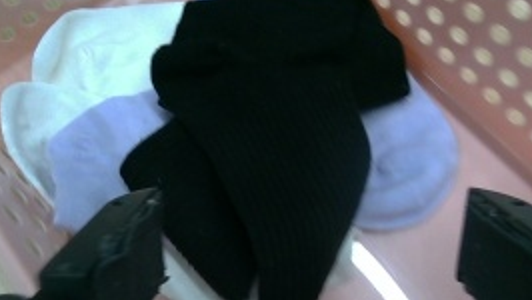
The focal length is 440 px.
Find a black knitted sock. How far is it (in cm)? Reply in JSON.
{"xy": [167, 165], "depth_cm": 18.5}
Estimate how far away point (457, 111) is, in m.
0.229
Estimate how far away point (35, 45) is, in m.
0.247
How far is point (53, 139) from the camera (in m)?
0.217
